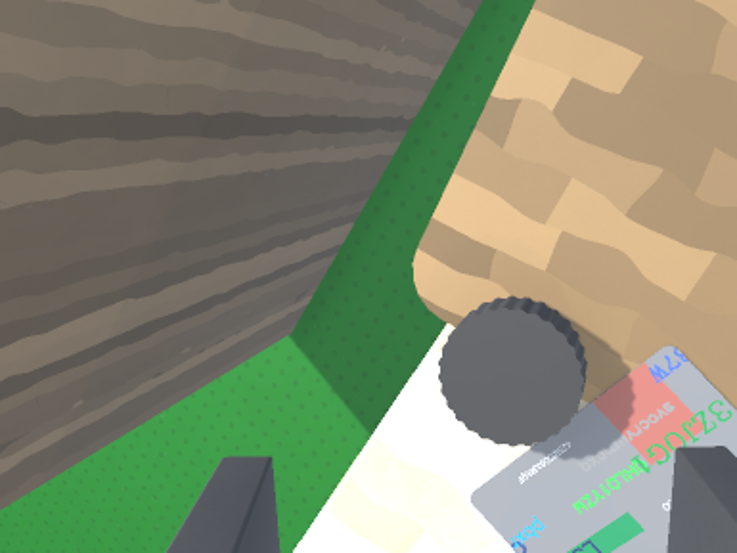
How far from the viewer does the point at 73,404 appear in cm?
55.3

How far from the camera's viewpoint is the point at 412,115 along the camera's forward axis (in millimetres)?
851

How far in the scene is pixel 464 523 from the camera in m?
0.234

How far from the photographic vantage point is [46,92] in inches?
13.02

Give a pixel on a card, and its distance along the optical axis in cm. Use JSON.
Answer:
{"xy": [617, 481], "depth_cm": 21.0}

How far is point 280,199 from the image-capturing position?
2.148 ft

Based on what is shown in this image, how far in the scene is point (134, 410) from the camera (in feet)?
2.198

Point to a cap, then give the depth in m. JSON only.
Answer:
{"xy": [513, 372], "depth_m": 0.201}

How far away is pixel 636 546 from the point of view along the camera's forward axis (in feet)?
0.696

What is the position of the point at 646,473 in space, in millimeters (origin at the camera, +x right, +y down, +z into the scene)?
(85, 61, 206)

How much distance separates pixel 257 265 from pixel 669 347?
0.553 meters

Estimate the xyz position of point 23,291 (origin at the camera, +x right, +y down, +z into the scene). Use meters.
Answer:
(-0.199, 0.009, 0.410)

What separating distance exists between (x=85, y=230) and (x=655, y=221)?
34.3 cm

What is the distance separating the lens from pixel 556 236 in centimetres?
20.2
